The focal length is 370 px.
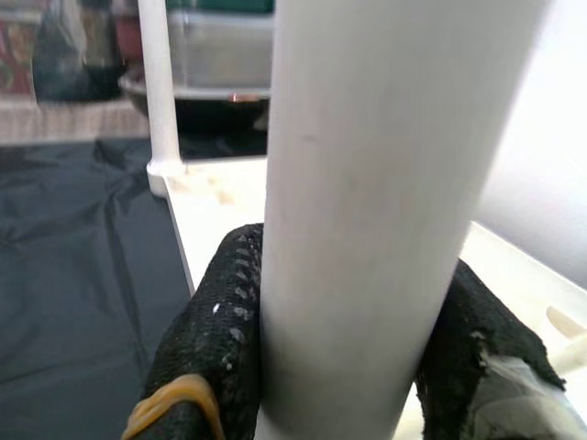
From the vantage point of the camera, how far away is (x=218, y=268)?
0.069 meters

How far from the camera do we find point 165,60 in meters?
0.403

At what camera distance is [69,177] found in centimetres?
49.8

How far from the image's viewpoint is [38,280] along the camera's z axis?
31.8 centimetres

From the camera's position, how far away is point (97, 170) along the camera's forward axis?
0.525 metres

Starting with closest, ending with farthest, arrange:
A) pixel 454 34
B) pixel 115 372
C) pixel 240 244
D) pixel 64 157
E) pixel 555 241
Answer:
pixel 454 34
pixel 240 244
pixel 115 372
pixel 555 241
pixel 64 157

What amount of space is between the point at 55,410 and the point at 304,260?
0.242m

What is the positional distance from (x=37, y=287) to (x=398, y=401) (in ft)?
1.100

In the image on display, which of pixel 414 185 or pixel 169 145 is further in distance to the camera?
pixel 169 145

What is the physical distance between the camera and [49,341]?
0.262 metres

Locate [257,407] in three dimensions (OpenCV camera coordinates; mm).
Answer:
(-6, 35, 68)

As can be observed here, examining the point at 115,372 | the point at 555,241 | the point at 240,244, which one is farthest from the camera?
the point at 555,241

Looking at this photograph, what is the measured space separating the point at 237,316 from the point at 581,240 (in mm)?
445

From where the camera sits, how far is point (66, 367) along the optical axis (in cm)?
24.5

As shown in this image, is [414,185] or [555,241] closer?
[414,185]

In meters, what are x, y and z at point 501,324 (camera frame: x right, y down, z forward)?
(0.034, 0.018, 0.059)

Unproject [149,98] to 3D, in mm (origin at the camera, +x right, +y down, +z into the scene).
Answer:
(-158, -130, 411)

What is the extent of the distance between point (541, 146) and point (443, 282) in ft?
1.415

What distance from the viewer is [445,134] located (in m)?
0.053

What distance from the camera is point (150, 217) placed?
0.419 metres

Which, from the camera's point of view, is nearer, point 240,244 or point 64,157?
point 240,244

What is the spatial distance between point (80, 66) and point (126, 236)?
754mm

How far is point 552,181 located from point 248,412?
1.468 ft
